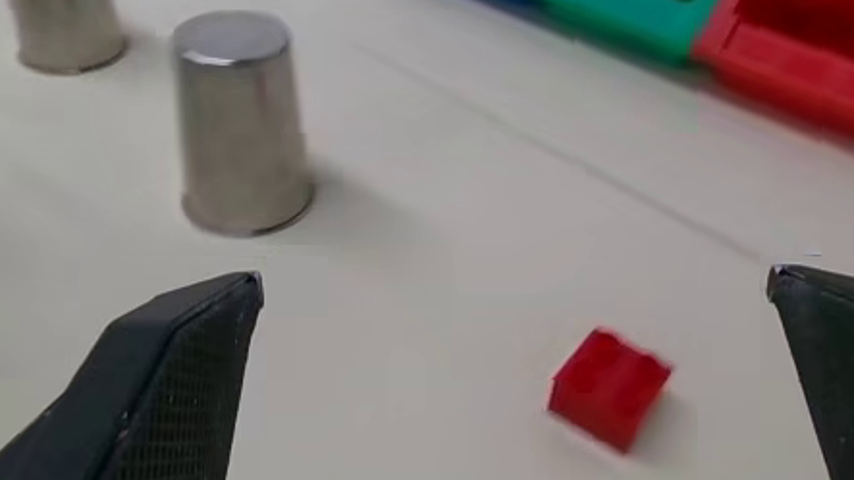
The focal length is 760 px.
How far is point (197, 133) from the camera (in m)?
0.299
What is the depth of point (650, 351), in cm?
28.6
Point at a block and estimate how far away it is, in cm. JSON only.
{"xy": [610, 386], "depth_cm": 25.2}
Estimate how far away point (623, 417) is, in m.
0.245
